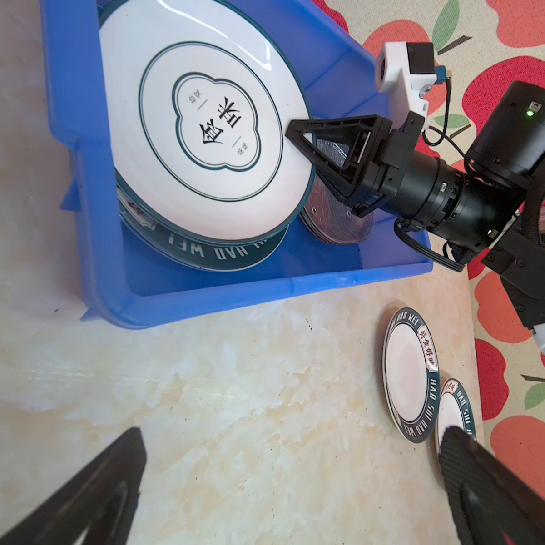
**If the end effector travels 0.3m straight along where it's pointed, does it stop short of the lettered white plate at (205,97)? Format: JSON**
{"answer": false}

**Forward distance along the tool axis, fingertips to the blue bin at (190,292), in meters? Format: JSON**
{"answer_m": 0.067}

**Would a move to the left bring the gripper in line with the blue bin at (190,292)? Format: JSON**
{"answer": true}

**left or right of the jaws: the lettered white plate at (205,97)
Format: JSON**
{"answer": "left"}

